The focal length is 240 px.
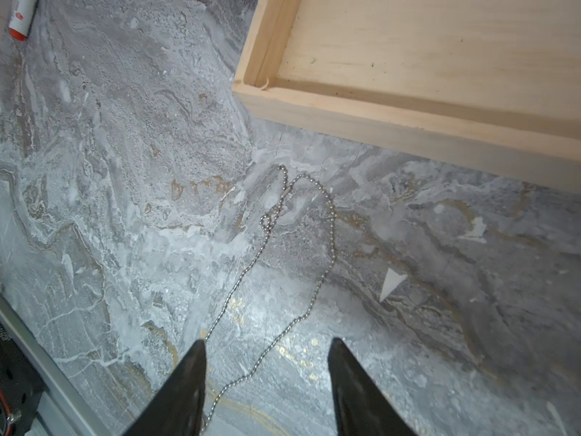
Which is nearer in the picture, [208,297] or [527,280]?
[527,280]

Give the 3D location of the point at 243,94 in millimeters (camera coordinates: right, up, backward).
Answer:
(-29, 70, -144)

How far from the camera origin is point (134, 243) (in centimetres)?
21.0

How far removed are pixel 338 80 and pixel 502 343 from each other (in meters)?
0.163

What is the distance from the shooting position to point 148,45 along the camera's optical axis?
0.220 meters

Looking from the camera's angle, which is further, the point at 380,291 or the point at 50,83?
the point at 50,83

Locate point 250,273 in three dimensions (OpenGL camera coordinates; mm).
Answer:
(-30, -37, -174)

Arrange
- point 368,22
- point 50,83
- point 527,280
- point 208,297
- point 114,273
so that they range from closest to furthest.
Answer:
point 527,280, point 368,22, point 208,297, point 114,273, point 50,83

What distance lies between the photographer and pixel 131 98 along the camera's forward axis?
0.729 feet

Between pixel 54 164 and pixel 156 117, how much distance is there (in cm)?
15.5

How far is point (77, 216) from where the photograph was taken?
0.236m

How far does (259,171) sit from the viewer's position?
0.177 m

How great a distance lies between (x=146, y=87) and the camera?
0.218 m

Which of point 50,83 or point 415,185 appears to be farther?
point 50,83

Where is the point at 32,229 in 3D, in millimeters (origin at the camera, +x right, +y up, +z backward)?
(-303, -13, -260)

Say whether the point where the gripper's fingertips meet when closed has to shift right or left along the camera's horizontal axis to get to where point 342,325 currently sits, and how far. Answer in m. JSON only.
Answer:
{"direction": "right", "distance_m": 0.039}

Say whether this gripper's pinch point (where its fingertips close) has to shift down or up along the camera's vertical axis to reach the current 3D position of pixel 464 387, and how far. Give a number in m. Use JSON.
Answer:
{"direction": "down", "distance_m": 0.032}

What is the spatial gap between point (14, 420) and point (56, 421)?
44 millimetres

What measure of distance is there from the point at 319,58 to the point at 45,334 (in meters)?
0.365

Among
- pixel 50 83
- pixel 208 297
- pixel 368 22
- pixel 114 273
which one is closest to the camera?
pixel 368 22

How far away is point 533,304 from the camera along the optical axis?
12.9 cm

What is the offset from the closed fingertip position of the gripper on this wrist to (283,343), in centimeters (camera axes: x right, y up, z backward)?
(0.2, -2.8, -6.8)

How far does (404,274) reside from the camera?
0.146m

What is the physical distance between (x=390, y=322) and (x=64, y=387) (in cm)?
31.1

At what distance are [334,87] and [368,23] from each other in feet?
0.135

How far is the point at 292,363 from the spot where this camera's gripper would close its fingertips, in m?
0.077

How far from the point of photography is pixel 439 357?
13.9 centimetres
